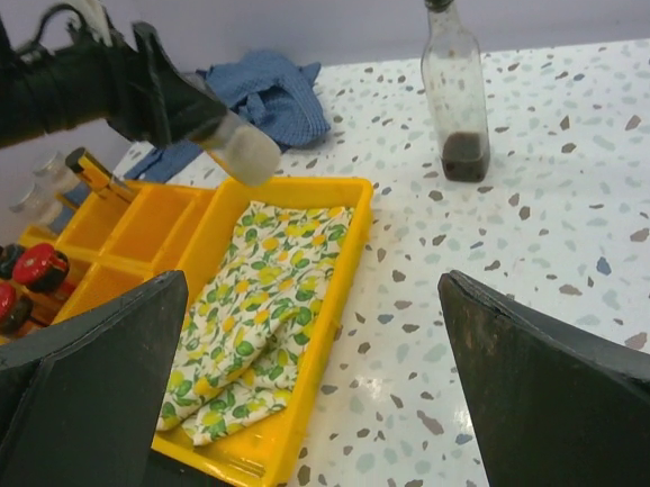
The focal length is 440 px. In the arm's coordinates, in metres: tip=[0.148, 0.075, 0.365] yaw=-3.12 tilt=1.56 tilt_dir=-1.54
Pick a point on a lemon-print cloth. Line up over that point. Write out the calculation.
Lemon-print cloth: pixel (244, 340)
Spot straight below the gripper: (460, 470)
Error right in the picture: about -0.203 m
Error up in the picture: about 0.133 m
Picture right, in the arm's axes = (cos(yaw), sin(yaw)) = (cos(-3.12), sin(-3.12)) = (-1.000, -0.022)
Picture up, in the arm's axes = (-sin(yaw), cos(yaw)) = (0.022, -1.000)
Move = error right * picture right + error up * picture up = -0.203 * (-1.000, -0.022) + 0.133 * (0.022, -1.000) = (0.206, -0.129) m
New position = tip + move = (0.148, 0.075) + (0.206, -0.129) = (0.354, -0.054) m
Length of the move = sqrt(0.206^2 + (-0.129)^2) = 0.243 m
Lined up already (within 0.02 m)? 0.243 >= 0.02, so no
